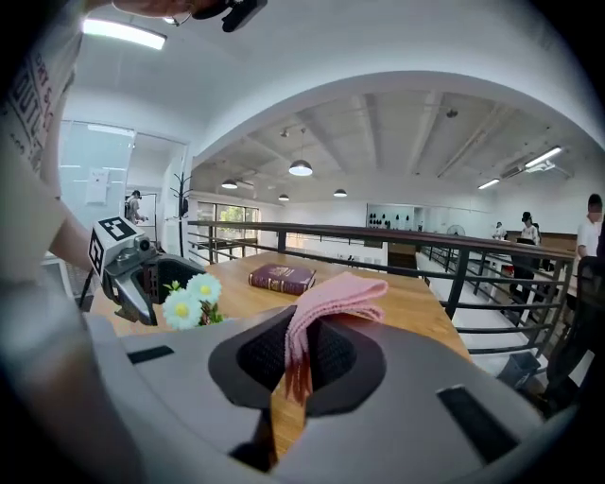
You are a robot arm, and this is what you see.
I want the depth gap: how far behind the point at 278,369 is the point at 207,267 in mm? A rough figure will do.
524 mm

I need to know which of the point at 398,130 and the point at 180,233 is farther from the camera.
the point at 398,130

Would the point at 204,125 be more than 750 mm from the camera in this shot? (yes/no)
yes

